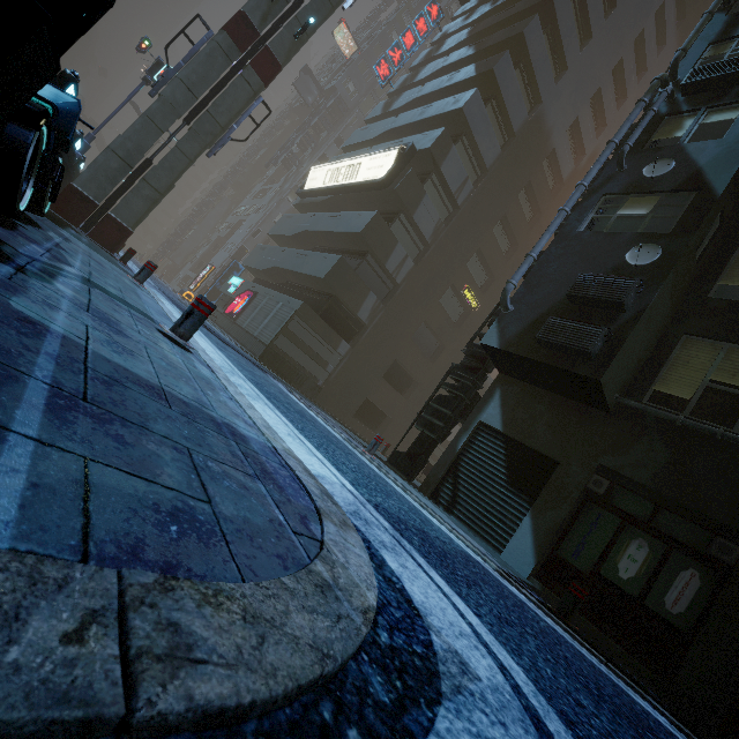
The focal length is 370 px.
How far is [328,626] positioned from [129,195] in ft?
55.2

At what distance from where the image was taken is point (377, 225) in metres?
18.9

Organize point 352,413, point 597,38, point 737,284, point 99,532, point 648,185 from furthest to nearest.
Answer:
point 597,38, point 352,413, point 648,185, point 737,284, point 99,532

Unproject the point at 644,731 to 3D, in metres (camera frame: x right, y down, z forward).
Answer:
(1.98, 2.60, 2.65)

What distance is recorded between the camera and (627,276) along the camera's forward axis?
8.21m

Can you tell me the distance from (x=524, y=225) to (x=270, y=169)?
4132cm

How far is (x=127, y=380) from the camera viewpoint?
6.04 ft

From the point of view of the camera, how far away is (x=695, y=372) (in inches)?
310

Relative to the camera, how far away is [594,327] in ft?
25.0

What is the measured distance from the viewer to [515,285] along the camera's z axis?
30.1 ft

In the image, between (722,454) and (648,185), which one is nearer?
(722,454)

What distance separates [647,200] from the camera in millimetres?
9125

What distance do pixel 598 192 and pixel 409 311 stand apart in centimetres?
1255

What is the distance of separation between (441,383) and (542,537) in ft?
16.3

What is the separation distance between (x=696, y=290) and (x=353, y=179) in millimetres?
18596

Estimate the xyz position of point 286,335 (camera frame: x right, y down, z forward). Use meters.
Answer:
(-3.99, -1.65, 17.88)

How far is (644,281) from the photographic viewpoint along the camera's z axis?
26.0 feet

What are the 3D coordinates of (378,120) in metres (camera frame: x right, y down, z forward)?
(0.66, -18.93, 28.11)

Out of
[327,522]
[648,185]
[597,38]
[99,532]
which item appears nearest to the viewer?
[99,532]

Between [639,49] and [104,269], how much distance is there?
129 ft

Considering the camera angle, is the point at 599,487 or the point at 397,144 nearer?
the point at 599,487

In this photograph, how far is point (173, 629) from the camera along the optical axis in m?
0.67

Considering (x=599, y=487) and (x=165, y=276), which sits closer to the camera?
(x=599, y=487)
